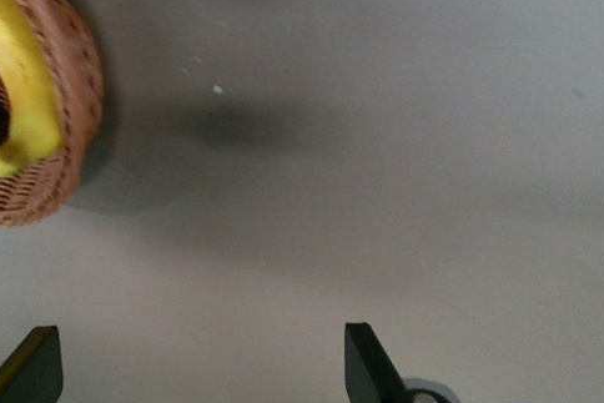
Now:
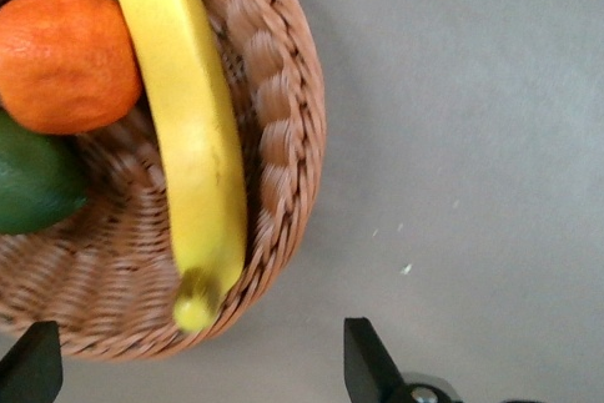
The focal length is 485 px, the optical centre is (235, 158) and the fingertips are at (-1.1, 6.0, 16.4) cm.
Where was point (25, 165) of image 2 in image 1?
out of view
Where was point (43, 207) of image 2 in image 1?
out of view
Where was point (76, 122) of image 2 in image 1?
out of view
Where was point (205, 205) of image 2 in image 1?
[20, 100]
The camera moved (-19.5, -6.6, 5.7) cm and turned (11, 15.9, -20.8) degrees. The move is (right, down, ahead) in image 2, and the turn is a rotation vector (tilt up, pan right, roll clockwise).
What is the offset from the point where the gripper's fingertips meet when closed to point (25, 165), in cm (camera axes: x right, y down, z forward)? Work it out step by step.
Same point in image 1: out of view, so can't triangulate
Depth ≈ 24.0 cm
Right of the camera = (x - centre x) × depth / focal length = (25 - 235) × 24.0 / 485 = -10.4 cm
Down from the camera = (y - centre y) × depth / focal length = (165 - 158) × 24.0 / 485 = 0.3 cm
From the fingertips = (right, down, depth) - fingertips = (-10.4, 0.3, 24.0) - (-1.1, 6.0, 16.4) = (-9.3, -5.7, 7.6) cm
Between the fingers? no
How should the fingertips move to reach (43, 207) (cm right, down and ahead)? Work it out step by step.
Same point in image 1: out of view, so can't triangulate
Depth ≈ 24.7 cm
Right of the camera ≈ -9.9 cm
Down from the camera ≈ 2.6 cm
From the fingertips = (right, down, depth) - fingertips = (-9.9, 2.6, 24.7) - (-1.1, 6.0, 16.4) = (-8.8, -3.4, 8.3) cm
Between the fingers? no
